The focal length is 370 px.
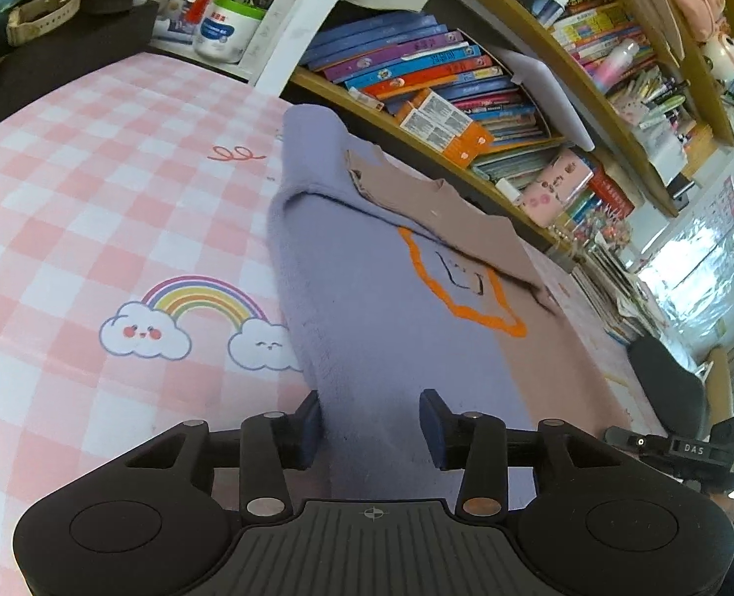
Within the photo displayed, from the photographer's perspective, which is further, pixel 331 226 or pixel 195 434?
pixel 331 226

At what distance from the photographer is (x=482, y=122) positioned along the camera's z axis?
59.8 cm

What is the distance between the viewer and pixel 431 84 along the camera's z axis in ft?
1.750

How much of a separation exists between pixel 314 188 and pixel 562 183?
55.2 cm

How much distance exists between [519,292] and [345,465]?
355mm

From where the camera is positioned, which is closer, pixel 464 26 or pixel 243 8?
pixel 243 8

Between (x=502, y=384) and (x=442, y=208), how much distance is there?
0.259 meters

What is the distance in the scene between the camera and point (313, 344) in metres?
0.184

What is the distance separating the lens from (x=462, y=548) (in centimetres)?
4.9

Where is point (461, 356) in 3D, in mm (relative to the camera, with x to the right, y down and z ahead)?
(65, 40, 246)

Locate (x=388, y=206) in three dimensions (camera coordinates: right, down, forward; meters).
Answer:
(0.020, -0.088, 0.345)

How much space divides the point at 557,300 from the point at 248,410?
0.539 metres

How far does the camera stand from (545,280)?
58.0 centimetres

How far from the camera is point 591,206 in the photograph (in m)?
0.762

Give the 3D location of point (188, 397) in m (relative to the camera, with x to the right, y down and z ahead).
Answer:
(-0.073, 0.040, 0.135)

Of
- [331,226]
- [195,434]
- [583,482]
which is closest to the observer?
[583,482]

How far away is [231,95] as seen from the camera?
0.380m

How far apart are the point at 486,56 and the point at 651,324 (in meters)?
0.658

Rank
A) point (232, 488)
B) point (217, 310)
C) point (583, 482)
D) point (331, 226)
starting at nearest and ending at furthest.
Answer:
point (583, 482), point (232, 488), point (217, 310), point (331, 226)

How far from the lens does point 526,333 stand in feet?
1.141

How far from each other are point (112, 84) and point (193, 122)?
11.4 centimetres

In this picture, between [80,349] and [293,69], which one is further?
[293,69]

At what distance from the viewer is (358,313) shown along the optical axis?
8.75 inches
